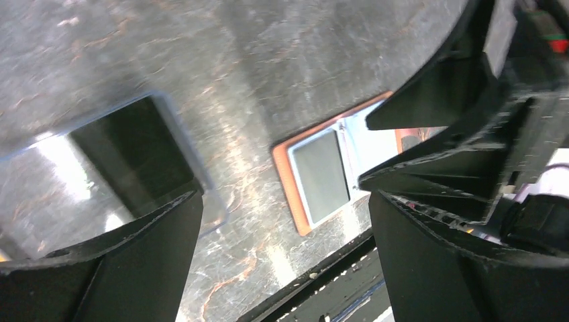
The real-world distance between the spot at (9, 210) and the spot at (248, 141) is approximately 6.7 in.
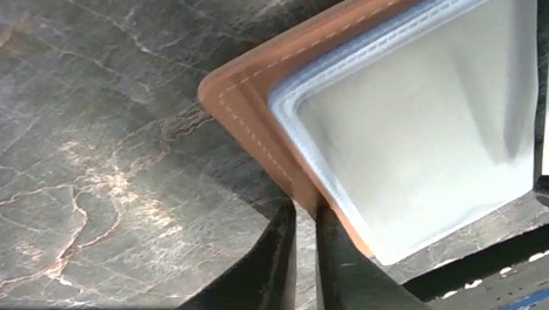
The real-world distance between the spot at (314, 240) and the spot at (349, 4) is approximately 2.0 in.
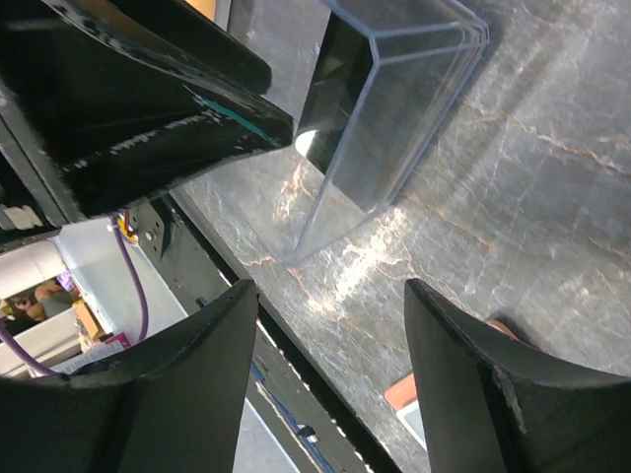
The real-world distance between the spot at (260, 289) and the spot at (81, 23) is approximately 9.4 in.
